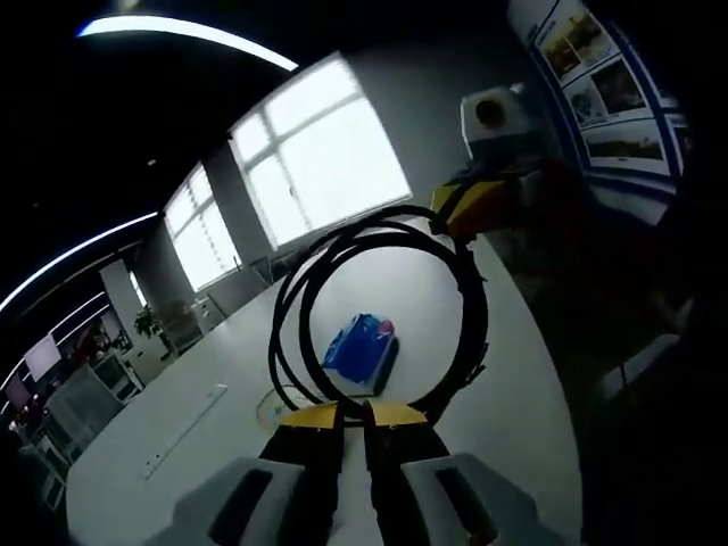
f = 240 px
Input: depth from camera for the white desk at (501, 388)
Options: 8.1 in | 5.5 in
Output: 8.1 in
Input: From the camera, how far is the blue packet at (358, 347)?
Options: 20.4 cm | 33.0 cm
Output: 33.0 cm
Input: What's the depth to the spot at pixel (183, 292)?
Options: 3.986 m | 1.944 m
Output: 3.986 m
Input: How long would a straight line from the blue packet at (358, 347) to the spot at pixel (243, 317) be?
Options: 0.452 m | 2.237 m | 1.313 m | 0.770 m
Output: 0.770 m
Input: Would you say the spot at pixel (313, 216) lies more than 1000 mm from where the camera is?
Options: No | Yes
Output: Yes
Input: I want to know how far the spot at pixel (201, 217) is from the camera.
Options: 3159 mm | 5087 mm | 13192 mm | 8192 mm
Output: 3159 mm
